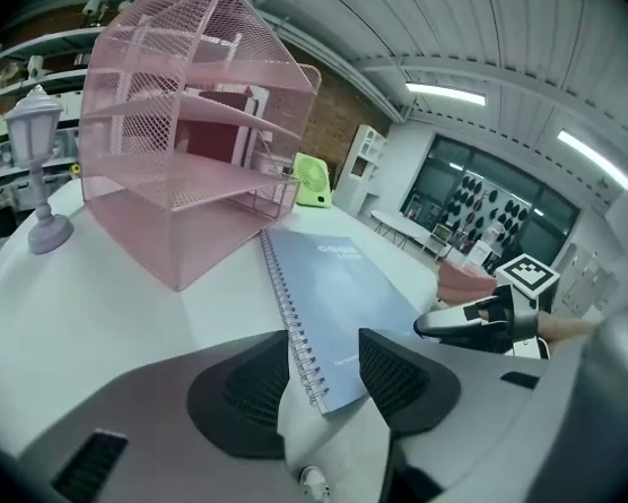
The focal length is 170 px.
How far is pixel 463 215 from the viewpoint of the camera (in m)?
2.820

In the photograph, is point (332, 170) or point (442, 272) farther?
point (332, 170)

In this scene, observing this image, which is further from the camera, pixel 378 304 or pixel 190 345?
pixel 378 304

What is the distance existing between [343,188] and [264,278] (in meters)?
3.645

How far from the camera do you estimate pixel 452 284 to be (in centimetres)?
121.5

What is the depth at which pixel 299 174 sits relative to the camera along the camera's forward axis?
46.3cm

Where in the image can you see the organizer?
[186, 170]

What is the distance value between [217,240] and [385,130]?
15.479 feet

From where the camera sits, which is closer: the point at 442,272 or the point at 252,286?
the point at 252,286

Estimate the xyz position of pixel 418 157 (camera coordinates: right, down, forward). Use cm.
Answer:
(229.5, -208.4, 310.6)

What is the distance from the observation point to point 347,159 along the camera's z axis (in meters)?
3.362

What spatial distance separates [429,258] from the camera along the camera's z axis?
9.867ft

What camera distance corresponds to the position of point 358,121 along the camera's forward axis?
293.9cm

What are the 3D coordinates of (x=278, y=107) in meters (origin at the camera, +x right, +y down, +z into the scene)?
(-0.067, -0.255, 0.248)

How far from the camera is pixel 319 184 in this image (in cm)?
50.5

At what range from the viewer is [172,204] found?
0.320 ft

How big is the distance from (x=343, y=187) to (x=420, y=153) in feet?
6.336

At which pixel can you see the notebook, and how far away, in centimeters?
[343, 294], 20.1 centimeters

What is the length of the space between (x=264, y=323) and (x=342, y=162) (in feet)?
12.654
